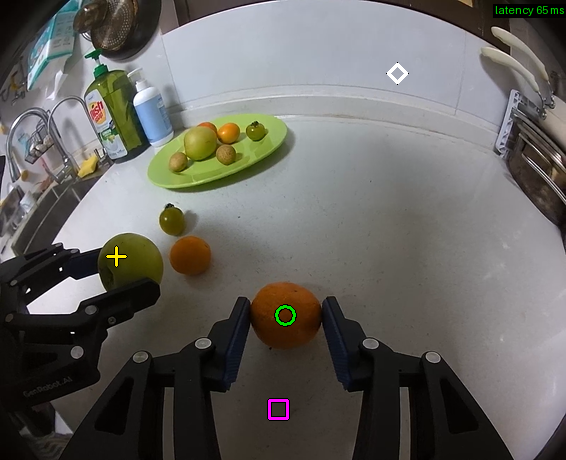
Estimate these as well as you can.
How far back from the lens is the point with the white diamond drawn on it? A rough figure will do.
about 26cm

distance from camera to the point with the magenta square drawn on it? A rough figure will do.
about 10cm

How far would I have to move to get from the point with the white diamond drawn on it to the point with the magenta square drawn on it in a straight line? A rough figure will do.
about 48cm

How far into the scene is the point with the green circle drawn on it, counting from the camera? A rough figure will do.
about 10cm

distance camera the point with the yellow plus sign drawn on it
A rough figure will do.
about 10cm

